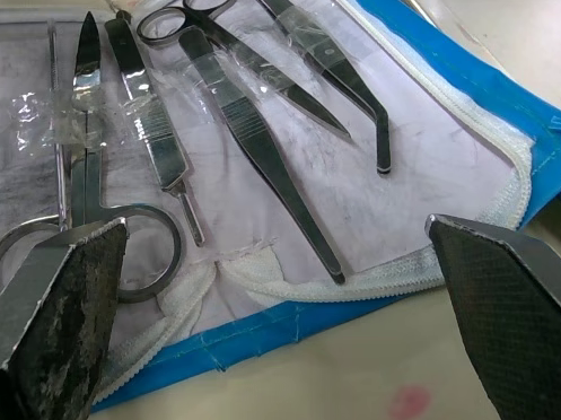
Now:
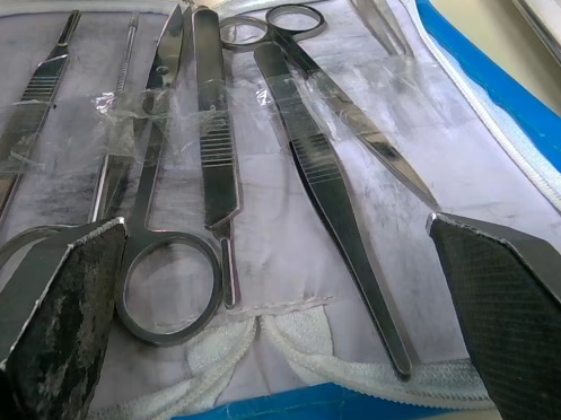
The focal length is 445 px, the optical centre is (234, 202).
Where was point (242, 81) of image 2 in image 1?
[171, 70]
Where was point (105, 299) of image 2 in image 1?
on the gripper
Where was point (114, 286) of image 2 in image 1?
on the gripper
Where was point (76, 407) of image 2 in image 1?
on the gripper
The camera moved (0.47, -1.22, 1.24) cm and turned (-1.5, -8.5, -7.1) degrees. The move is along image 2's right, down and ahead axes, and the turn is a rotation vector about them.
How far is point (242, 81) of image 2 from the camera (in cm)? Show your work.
Same point in image 1: (171, 70)
Lens distortion: small
With the camera's turn undone = (171, 70) rotated by (1.5, 8.5, 7.1) degrees = (255, 56)
Parallax in y = 56 - 81 = -25 px
Pixels from centre = 56 - 202 = -146 px
Depth = (focal length * move down - pixels from centre * move ahead) / parallax = (445 * (-1.22) - (-146) * 1.24) / (-25) = (-542.9 - (-181.04)) / (-25) = -361.86 / (-25) = 14.5 cm
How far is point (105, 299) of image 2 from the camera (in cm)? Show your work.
Same point in image 1: it moves with the camera, so can't triangulate
Depth by eye ≈ 8.8 cm
